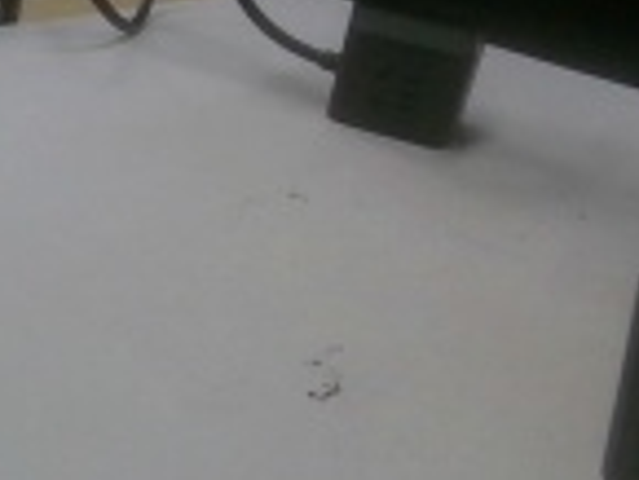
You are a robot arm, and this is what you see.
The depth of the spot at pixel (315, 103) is 49.7cm.
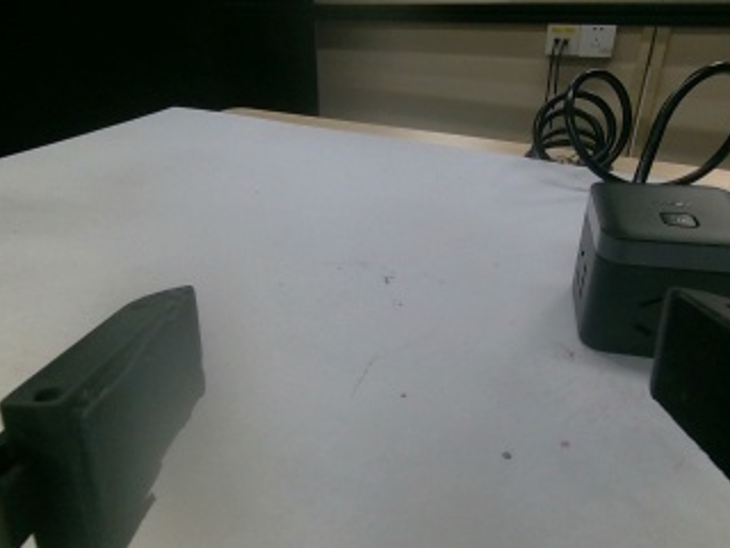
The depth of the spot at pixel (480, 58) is 142.5cm.
